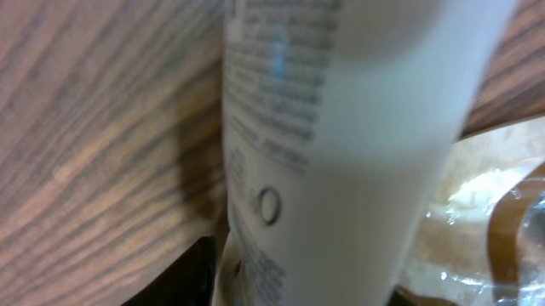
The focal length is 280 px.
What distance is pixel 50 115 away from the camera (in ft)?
0.310

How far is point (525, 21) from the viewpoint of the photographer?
0.076 m

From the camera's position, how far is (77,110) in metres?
0.093

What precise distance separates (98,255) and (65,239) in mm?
15

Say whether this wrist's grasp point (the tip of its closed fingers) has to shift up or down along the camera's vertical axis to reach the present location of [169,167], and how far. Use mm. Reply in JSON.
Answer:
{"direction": "up", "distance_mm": 29}

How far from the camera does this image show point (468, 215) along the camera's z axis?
0.099 m

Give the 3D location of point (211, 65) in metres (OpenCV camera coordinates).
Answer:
(-0.018, -0.026, 0.085)

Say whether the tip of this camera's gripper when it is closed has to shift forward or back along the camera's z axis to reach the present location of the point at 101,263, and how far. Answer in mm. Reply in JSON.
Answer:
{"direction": "forward", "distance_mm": 26}

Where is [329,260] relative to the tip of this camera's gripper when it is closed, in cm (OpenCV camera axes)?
(1.7, -0.4, -1.6)

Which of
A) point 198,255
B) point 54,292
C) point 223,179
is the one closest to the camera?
point 198,255

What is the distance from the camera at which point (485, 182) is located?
0.093 metres

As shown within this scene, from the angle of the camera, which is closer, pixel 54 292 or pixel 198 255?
pixel 198 255

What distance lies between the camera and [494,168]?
91 mm

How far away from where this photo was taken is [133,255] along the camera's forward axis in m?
0.118

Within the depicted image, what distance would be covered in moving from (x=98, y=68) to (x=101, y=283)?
9.8cm

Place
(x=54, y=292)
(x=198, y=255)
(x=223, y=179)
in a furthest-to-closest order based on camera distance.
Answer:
(x=54, y=292) > (x=223, y=179) > (x=198, y=255)

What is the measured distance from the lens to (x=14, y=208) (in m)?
0.112

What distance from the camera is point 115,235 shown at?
0.114 meters

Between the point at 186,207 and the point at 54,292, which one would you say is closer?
the point at 186,207

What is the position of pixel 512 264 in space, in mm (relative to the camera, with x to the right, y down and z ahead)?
(92, 43, 104)

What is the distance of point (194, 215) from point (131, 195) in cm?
2.5

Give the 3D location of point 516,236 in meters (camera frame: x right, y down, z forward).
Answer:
(0.090, 0.031, 0.100)

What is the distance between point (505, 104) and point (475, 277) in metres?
0.069

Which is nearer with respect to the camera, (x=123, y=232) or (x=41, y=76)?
(x=41, y=76)

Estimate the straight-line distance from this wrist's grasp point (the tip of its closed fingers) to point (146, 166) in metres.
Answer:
0.054

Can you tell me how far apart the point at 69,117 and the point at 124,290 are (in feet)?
0.271
